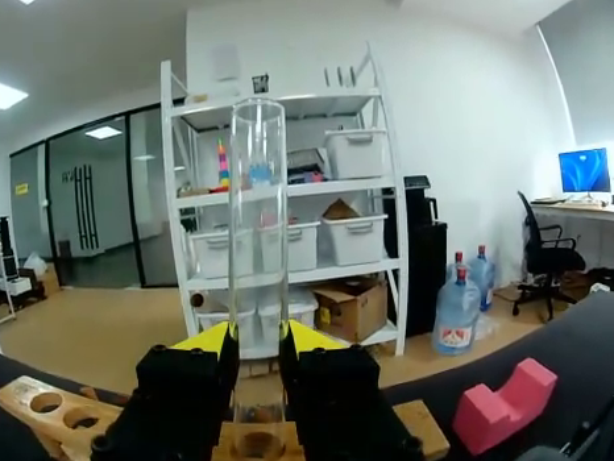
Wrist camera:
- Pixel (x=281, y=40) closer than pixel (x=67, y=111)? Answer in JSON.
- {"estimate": true}
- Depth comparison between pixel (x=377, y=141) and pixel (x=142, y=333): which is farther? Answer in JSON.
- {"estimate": "pixel (x=142, y=333)"}
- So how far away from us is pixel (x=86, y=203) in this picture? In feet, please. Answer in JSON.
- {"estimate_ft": 9.2}
